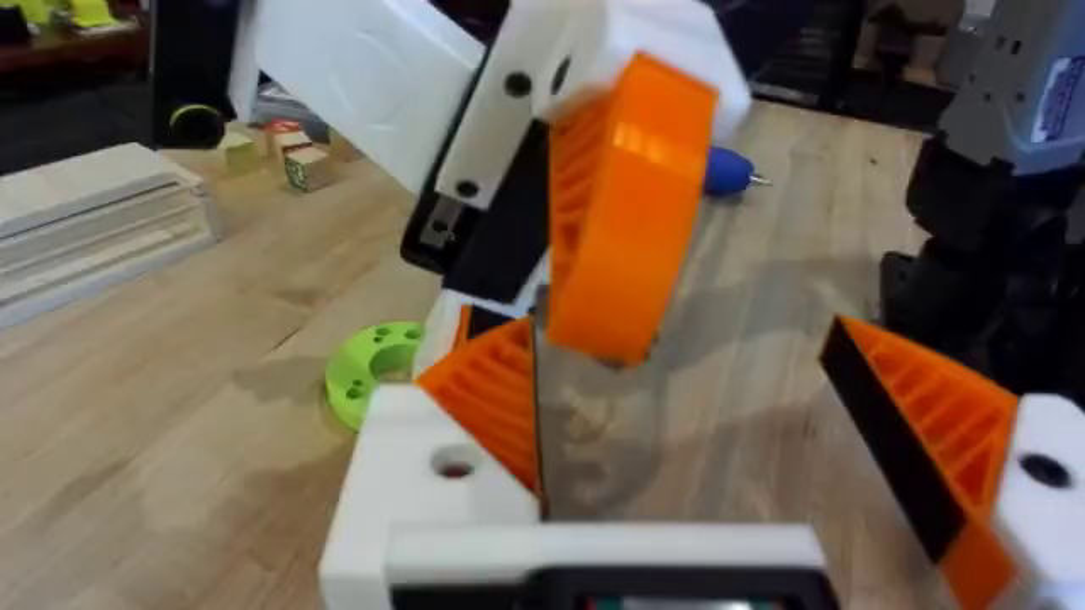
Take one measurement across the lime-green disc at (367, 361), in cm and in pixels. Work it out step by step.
Physical size ≈ 3.5 cm
Edge pixels: (345, 342), (387, 378)
Size in the image = √((387 − 345)² + (378 − 342)²) = 55 px
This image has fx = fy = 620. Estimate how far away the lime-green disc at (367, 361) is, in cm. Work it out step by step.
Distance = focal length × physical size / size in the image = 620 × 3.5 / 55 = 39.5 cm
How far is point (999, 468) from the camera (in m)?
0.111
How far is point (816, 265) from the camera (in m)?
0.547
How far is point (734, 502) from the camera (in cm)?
34.1
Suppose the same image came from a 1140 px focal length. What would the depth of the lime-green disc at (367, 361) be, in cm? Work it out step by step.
Distance = focal length × physical size / size in the image = 1140 × 3.5 / 55 = 72.5 cm
